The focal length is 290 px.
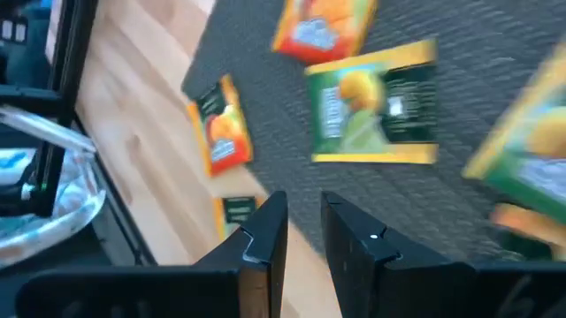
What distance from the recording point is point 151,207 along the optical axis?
348 millimetres

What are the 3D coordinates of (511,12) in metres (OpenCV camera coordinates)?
(0.109, -0.068, 0.134)

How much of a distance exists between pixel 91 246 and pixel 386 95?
2.778m

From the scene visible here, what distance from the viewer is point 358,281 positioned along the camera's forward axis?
2.86 inches

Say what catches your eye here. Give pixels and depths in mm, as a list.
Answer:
- green-yellow sachet (376,105): 174 mm

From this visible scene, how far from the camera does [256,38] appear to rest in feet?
0.759

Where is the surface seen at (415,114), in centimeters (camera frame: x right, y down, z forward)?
(7.6, -2.4, 16.2)

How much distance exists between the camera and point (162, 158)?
0.328 m

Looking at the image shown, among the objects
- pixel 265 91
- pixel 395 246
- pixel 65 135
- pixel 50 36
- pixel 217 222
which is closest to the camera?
pixel 395 246

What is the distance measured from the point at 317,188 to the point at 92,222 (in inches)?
112.31

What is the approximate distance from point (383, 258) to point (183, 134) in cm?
27.2

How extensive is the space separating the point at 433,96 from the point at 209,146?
0.622ft

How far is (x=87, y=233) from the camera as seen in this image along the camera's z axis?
240.7 cm

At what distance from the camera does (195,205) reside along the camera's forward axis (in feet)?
0.966

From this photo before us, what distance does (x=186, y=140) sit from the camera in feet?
0.974

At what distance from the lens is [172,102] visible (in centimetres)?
30.9

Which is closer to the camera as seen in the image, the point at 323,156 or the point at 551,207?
the point at 551,207

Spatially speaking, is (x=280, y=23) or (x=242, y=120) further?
(x=242, y=120)
